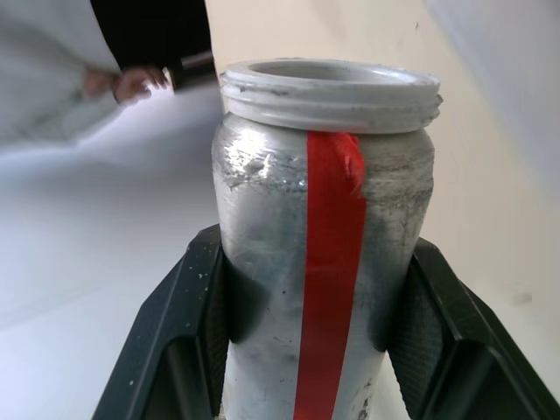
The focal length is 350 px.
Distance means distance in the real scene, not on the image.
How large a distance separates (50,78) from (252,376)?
39.96 inches

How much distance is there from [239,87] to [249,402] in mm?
73

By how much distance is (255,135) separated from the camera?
6.0 centimetres

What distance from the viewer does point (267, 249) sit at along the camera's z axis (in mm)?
62

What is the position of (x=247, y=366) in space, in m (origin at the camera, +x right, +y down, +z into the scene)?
(-0.007, 0.035, 0.078)

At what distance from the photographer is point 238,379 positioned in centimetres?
8.3

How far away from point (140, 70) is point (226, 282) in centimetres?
99.8

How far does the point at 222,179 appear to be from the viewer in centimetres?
6.5

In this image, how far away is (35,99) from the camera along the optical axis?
85.5 centimetres

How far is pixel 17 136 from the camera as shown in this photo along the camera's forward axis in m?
0.881

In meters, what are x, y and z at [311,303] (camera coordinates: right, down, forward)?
(0.006, 0.017, 0.065)

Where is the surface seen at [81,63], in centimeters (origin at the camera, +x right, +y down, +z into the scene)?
(-49.0, -36.6, 85.5)

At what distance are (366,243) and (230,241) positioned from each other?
2.6 cm

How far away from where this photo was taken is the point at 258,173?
0.193 ft

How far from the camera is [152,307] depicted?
0.203ft

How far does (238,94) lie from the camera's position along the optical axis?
0.060 m

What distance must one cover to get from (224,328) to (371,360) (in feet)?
0.111

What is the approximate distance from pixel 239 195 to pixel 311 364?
1.56 inches
